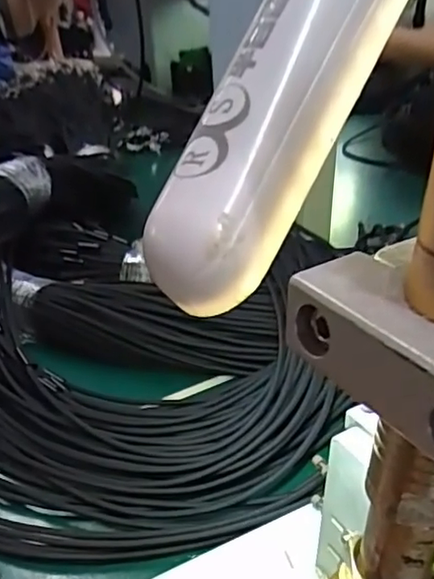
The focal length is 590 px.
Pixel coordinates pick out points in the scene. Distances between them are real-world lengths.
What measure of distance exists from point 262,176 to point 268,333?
1.070 feet

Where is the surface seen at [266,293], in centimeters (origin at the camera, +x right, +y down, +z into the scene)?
(3.6, 0.6, 43.9)

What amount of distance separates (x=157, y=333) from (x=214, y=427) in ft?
0.34

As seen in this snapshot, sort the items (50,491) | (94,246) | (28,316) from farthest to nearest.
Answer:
(94,246) → (28,316) → (50,491)

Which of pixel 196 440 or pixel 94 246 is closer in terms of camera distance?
pixel 196 440

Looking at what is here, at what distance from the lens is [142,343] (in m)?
0.43

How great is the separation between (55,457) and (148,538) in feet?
0.26

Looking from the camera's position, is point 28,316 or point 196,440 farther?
point 28,316

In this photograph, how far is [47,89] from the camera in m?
1.10

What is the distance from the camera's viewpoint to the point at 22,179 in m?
0.52

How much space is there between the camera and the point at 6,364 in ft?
1.31

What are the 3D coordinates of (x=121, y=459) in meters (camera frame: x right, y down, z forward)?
(-0.057, 0.101, 0.336)

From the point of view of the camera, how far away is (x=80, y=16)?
5.688ft

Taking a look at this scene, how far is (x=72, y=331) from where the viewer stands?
450 mm

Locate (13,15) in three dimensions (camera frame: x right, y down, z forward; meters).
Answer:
(-0.431, -0.558, 1.349)

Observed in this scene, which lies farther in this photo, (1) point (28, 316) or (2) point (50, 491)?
(1) point (28, 316)

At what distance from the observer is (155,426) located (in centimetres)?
36.1

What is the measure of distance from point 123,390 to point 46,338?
97mm

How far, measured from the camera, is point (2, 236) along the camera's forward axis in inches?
18.46

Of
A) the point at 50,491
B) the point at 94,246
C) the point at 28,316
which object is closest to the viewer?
the point at 50,491

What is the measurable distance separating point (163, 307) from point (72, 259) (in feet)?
0.39

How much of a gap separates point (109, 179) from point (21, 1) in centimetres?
87.3

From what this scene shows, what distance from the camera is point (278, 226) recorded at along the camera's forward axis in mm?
106
